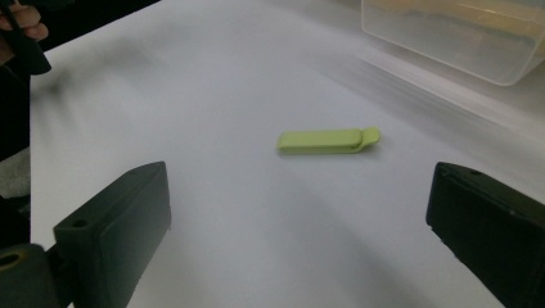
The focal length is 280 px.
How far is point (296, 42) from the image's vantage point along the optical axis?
0.279 m

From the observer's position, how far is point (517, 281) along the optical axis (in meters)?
0.065

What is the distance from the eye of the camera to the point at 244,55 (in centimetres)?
28.6

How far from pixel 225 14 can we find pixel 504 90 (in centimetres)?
30.9

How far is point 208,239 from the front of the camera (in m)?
0.167

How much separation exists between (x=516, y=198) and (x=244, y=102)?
19.9 centimetres

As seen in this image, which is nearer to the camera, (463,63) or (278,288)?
(278,288)

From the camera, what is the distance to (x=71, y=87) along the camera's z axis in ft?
1.071

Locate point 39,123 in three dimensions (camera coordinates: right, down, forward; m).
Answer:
(-0.246, -0.032, 0.293)

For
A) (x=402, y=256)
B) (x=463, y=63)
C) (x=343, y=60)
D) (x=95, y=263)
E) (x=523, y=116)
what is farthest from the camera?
(x=343, y=60)

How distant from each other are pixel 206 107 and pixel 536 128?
0.759 feet

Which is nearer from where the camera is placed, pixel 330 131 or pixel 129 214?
pixel 129 214

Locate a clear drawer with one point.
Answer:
[463,39]

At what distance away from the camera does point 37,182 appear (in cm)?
23.5

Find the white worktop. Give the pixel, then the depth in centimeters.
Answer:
(212, 77), 27.4 centimeters

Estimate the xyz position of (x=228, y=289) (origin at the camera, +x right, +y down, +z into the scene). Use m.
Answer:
(-0.023, 0.072, 0.147)

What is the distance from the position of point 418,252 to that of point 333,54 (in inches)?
7.17

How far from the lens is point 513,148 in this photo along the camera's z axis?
159 mm

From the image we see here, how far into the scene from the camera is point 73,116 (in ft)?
0.943

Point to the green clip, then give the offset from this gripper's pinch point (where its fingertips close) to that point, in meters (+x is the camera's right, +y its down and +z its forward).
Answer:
(329, 139), offset (0.029, -0.018, 0.070)
